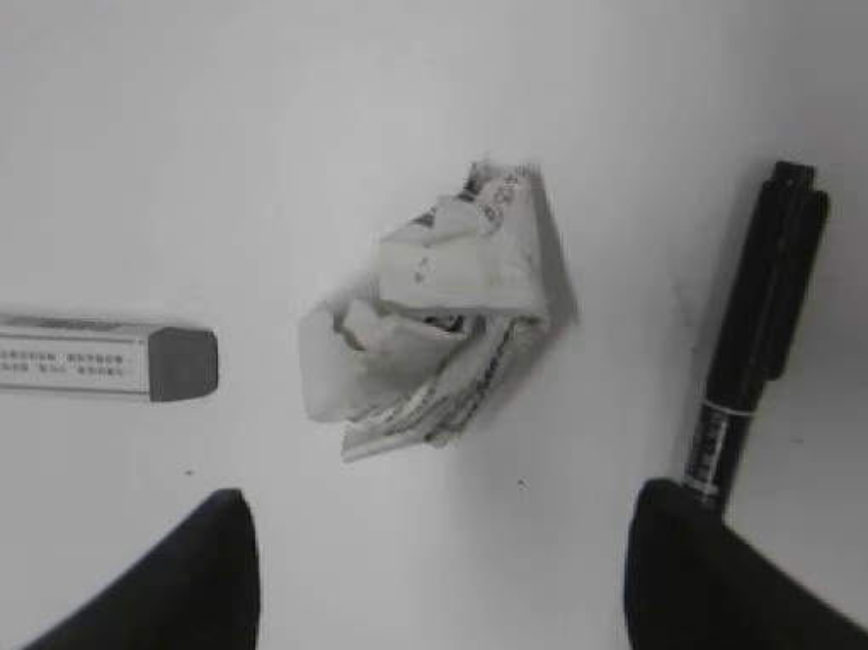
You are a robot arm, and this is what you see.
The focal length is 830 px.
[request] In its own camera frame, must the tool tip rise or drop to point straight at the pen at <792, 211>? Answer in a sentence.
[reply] That's a move up.
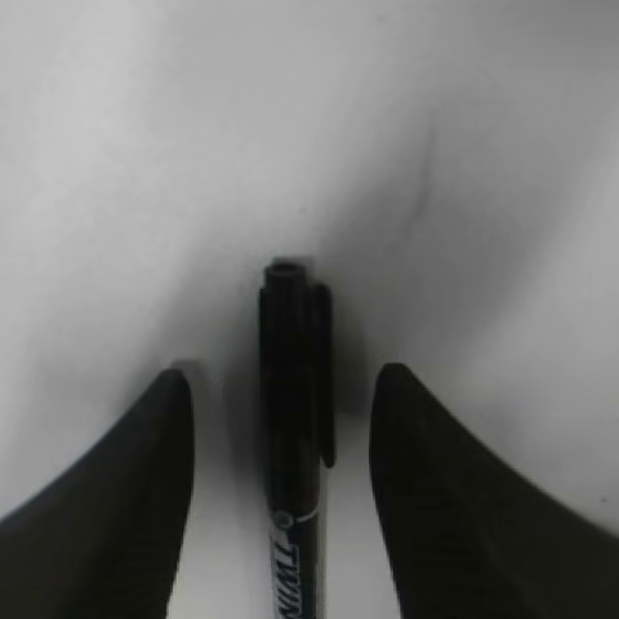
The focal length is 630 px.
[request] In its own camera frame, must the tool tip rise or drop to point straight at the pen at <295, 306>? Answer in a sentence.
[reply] That's a move up.
